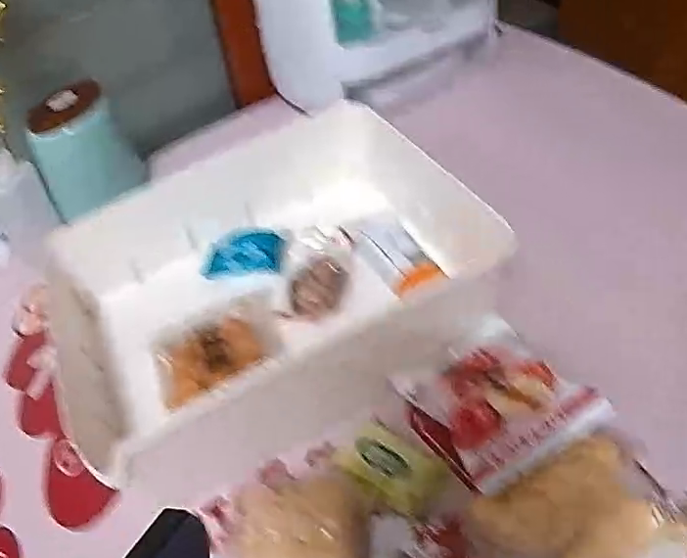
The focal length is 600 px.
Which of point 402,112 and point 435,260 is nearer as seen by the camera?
point 435,260

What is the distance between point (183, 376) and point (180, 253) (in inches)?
6.54

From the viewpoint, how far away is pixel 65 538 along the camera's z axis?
0.367 metres

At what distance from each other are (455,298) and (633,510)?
0.169 m

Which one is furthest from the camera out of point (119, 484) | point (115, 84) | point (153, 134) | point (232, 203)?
point (153, 134)

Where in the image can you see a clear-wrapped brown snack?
(319, 283)

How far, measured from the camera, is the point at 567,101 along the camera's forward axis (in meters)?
0.649

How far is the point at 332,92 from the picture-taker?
1.962 feet

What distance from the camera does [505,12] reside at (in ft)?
8.671

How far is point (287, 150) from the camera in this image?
0.527 metres

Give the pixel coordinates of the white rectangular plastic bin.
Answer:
[293, 371]

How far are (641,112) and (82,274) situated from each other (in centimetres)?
61.1

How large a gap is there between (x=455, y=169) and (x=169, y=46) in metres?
0.378

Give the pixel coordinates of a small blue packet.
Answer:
(244, 254)

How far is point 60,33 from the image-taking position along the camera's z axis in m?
0.584

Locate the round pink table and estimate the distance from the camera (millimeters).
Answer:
(645, 234), 480 millimeters

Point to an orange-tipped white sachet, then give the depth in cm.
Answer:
[400,260], 48.1 cm

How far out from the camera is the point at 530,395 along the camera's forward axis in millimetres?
336

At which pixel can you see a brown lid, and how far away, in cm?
(66,108), 54.9 cm

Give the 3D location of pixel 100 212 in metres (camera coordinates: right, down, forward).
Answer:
(-0.204, -0.058, 0.476)

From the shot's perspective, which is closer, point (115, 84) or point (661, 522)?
point (661, 522)

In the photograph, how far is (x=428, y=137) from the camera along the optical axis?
626mm

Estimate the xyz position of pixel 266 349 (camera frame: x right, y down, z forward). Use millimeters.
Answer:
(-54, 49, 420)
